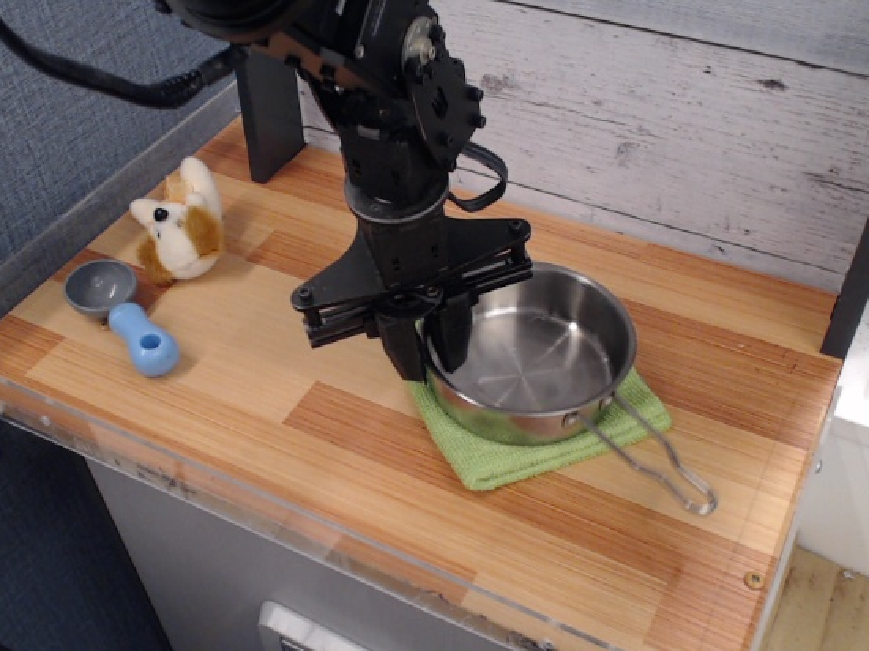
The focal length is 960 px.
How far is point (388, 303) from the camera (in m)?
0.40
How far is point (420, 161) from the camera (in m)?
0.34
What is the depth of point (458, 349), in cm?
42.9
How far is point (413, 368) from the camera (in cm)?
42.9
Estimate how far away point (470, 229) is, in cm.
40.4
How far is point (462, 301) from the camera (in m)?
0.40
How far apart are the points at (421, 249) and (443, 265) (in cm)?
1.5
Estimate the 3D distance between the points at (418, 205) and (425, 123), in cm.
4.1
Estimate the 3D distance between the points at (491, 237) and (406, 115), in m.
0.08
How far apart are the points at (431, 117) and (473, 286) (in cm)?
10.1
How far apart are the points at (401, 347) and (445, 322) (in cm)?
2.4
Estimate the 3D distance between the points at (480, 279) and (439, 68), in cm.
11.8
